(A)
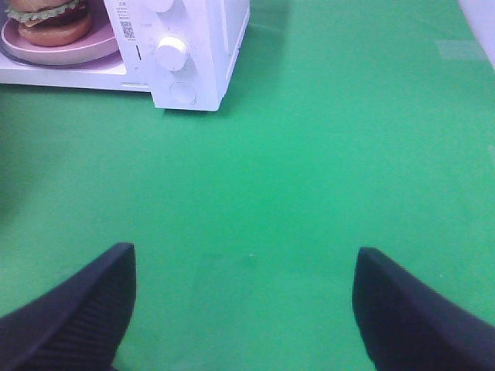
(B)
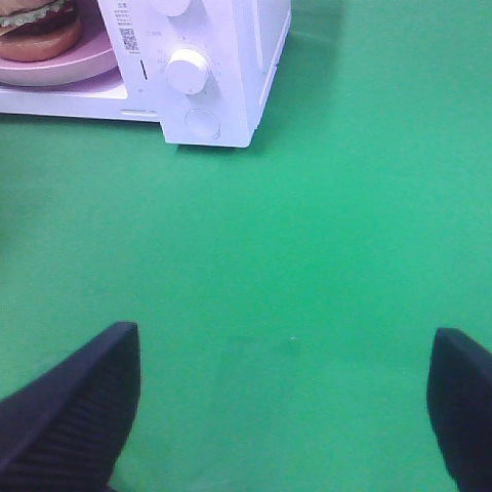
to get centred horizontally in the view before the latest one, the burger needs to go right.
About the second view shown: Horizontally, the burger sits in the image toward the left.
